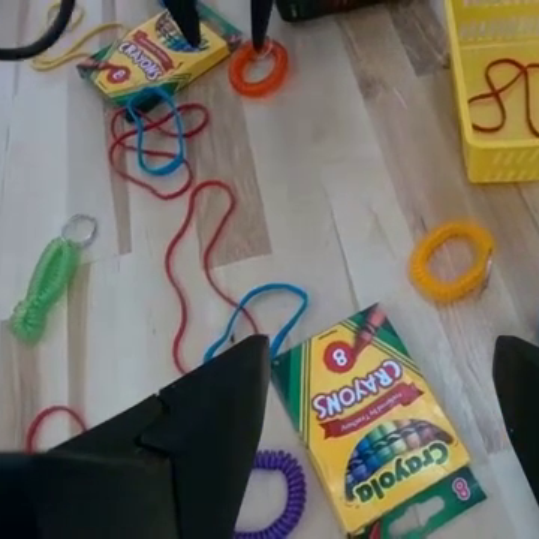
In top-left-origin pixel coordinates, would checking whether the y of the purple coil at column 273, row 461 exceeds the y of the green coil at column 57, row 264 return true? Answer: yes
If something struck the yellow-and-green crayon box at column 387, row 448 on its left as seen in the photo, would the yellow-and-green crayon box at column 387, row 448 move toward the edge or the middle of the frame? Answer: the edge
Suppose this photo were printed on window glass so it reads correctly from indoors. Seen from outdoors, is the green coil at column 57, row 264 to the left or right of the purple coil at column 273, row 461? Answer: right
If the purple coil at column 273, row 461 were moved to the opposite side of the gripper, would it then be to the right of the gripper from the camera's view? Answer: yes
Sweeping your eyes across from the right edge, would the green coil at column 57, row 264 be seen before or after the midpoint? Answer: after
